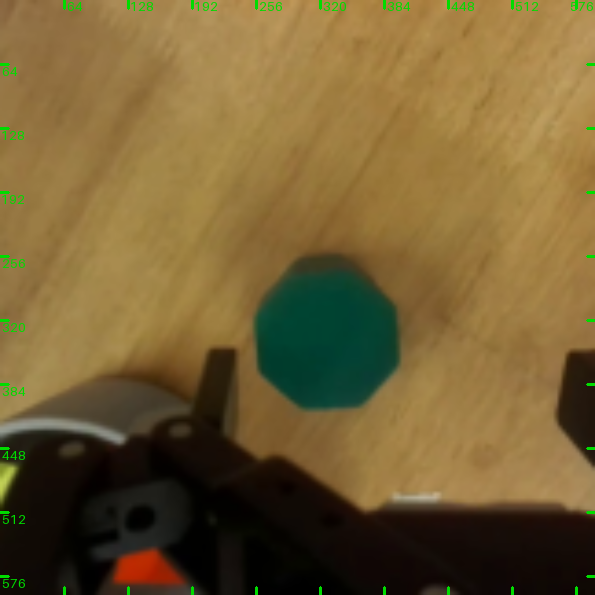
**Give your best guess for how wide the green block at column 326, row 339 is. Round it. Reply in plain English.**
The span of the green block at column 326, row 339 from edge to edge is 0.04 m.

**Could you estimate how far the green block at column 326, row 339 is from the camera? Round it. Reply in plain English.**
The green block at column 326, row 339 has a depth from the camera of 0.15 m.

